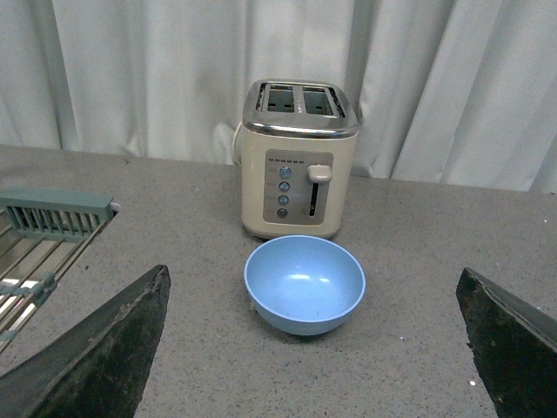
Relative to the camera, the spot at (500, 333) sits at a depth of 81 mm.
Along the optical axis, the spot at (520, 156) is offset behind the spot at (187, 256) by 178 mm.
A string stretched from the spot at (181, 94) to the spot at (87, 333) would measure 666 mm.
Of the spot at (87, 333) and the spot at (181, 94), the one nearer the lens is the spot at (87, 333).
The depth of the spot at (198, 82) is 648 mm.
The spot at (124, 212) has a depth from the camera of 575 mm.
